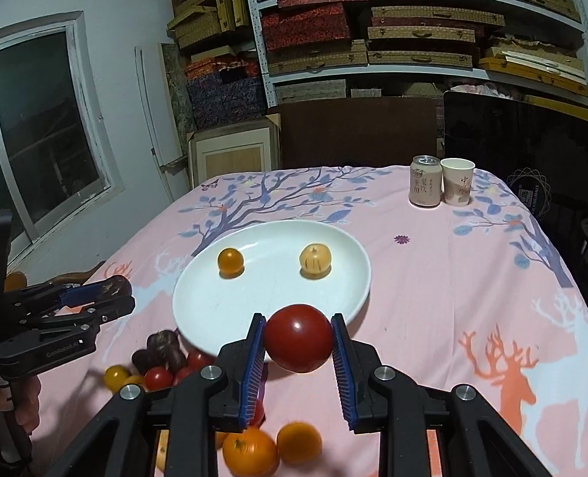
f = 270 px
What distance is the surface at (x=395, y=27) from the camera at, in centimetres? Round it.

I'd estimate 95 centimetres.

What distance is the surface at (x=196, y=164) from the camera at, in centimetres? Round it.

I'd estimate 164 centimetres.

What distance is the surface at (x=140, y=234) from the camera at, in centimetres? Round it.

I'd estimate 57 centimetres.

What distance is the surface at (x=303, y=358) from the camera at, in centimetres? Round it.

I'd estimate 10 centimetres.

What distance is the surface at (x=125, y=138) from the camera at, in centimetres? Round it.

I'd estimate 126 centimetres.

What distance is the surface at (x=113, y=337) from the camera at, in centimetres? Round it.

I'd estimate 31 centimetres.

